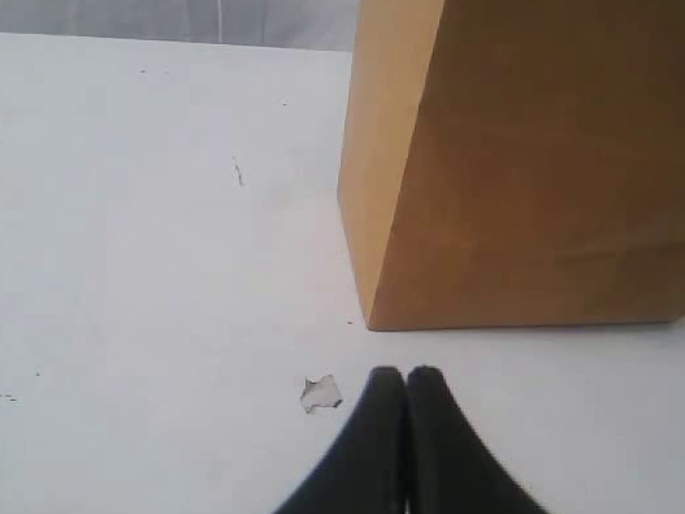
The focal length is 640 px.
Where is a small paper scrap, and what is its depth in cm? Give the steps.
Position in the image: (317, 394)
Opposite edges: (301, 397), (338, 389)
Size in pixels = √((338 - 301)² + (397 - 389)²) = 38 px
Physical size ≈ 1.9 cm
Distance = focal length × physical size / size in pixels = 640 × 1.9 / 38 = 32.0 cm
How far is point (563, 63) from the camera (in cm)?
26.8
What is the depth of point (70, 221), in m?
0.402
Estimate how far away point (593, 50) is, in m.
0.267
